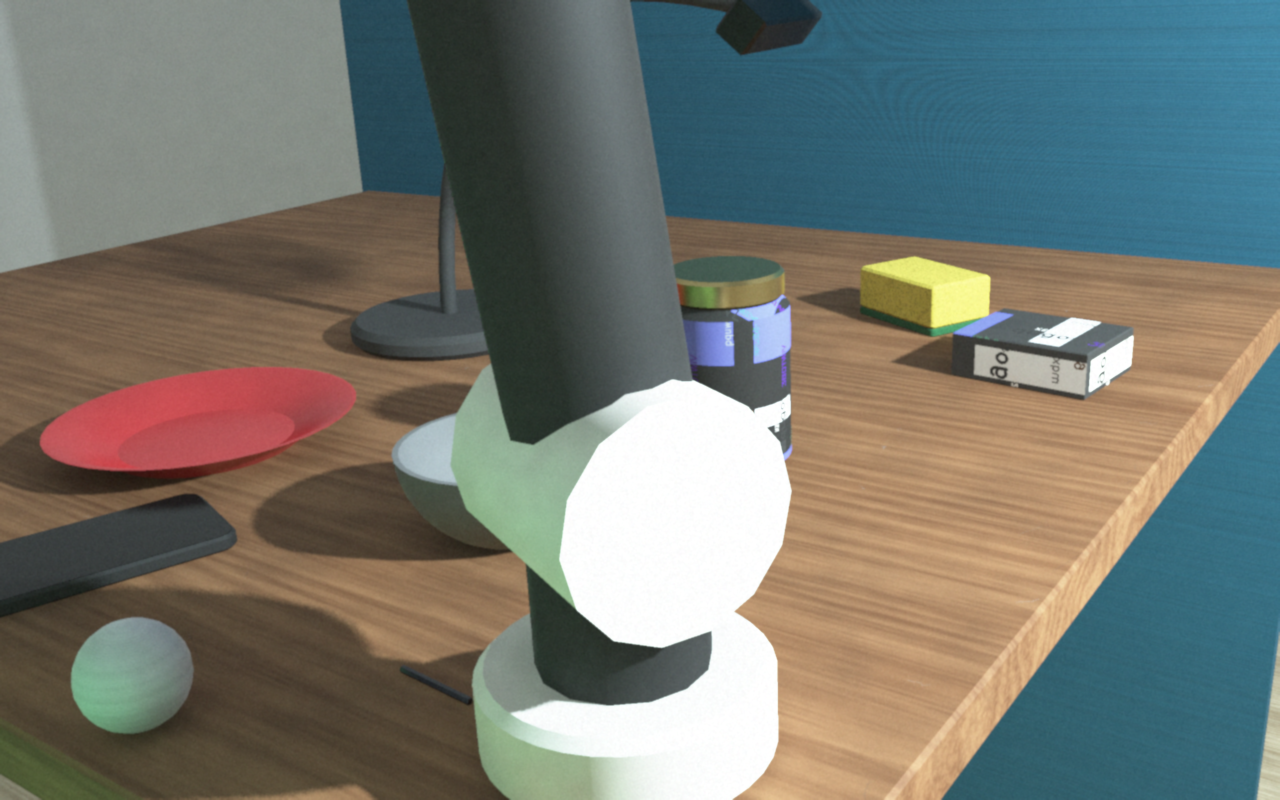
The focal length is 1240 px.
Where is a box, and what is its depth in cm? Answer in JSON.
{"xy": [1042, 352], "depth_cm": 77.4}
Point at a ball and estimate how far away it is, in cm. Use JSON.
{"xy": [132, 675], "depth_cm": 45.2}
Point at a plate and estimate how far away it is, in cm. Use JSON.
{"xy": [198, 421], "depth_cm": 79.7}
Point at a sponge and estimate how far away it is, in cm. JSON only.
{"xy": [923, 295], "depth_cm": 90.4}
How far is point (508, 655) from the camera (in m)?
0.445
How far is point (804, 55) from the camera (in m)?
1.240
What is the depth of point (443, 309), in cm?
96.6
